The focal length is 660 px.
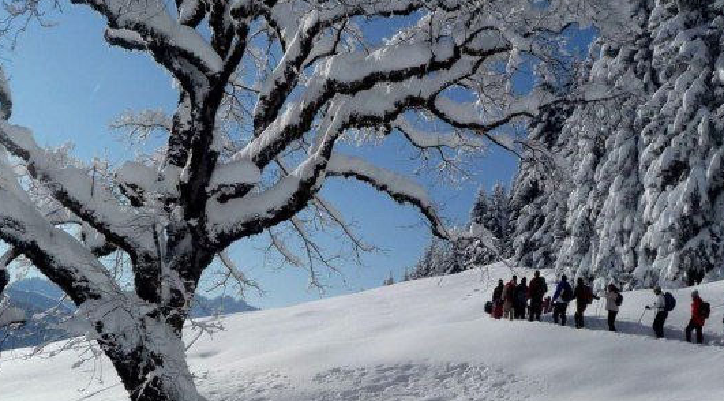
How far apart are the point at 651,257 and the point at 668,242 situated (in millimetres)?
2103

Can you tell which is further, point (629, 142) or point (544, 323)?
point (629, 142)

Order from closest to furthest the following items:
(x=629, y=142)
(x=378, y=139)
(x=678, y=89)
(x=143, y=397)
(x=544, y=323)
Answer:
(x=143, y=397) < (x=378, y=139) < (x=544, y=323) < (x=678, y=89) < (x=629, y=142)

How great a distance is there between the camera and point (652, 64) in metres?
26.5

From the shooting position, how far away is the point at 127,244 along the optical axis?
7928mm

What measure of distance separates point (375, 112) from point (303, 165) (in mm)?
1180

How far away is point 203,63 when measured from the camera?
8.00 meters

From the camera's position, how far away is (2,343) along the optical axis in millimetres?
7207

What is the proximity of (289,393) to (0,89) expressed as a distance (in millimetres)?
7450

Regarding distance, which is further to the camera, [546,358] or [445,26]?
[546,358]

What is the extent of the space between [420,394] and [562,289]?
7.61 metres

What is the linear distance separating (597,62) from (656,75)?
360cm

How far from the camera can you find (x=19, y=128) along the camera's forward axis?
7.94m

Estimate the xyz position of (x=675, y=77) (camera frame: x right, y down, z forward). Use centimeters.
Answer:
(1186, -469, 2553)

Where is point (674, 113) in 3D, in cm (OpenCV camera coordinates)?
(1175, -327, 2541)

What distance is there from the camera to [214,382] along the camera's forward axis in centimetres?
1374

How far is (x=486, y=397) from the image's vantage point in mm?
12098

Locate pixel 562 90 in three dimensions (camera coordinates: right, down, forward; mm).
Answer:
(2670, -1470, 8944)

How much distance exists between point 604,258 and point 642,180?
3.83 meters

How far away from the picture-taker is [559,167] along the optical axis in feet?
32.7

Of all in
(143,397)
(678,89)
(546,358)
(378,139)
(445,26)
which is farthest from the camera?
(678,89)

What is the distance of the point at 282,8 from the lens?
915 cm

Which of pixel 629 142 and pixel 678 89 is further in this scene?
pixel 629 142
